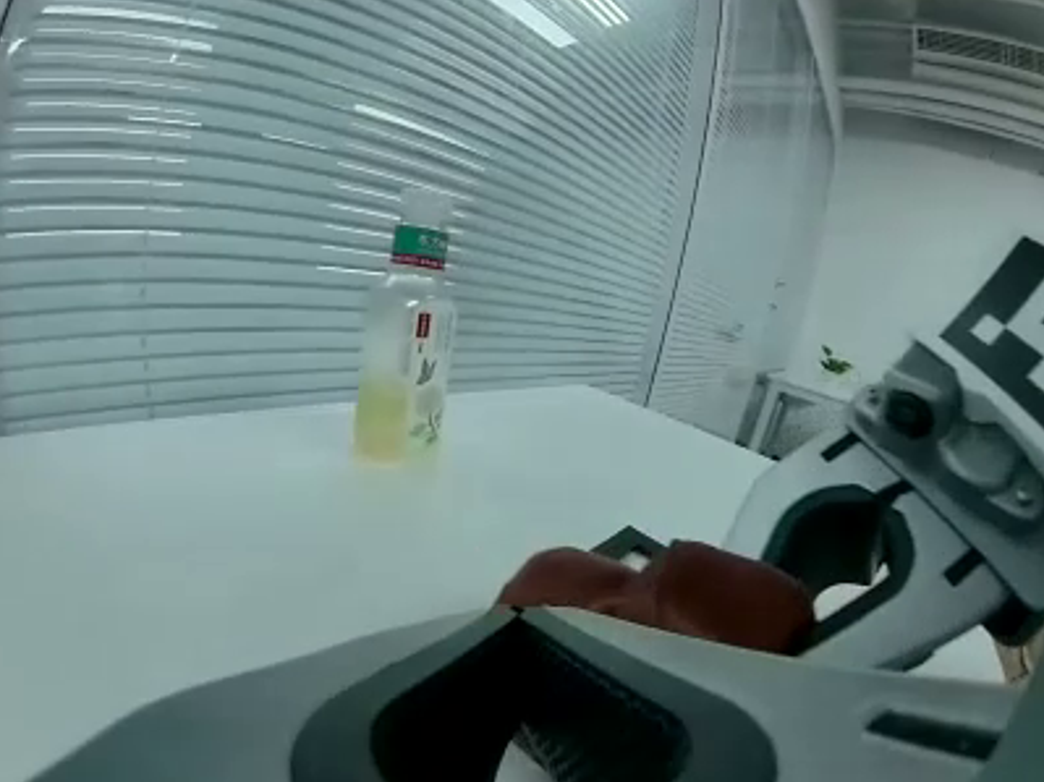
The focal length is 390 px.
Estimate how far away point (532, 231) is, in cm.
54.0
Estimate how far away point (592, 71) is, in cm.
49.4
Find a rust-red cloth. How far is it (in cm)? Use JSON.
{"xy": [702, 592], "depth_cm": 12.6}
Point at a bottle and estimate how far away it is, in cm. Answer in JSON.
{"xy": [406, 317], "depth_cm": 27.3}
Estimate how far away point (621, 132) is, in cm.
58.6
